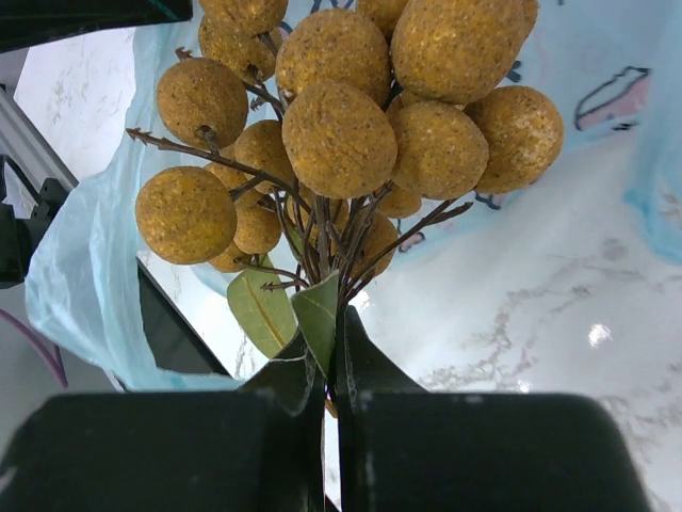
The spot at (548,243) appears at a camera distance of 26 centimetres.
The estimated depth of the spot at (439,101) from the camera is 10 centimetres.
The spot at (353,65) lies at a distance from the spot at (421,186) of about 3 centimetres.
The spot at (343,73) has a depth from the camera of 9 centimetres.
The spot at (353,65) appears at a camera distance of 9 centimetres.
The distance between the lens and the spot at (443,100) is 10 centimetres.
The camera is separated from the spot at (421,186) by 10 centimetres.
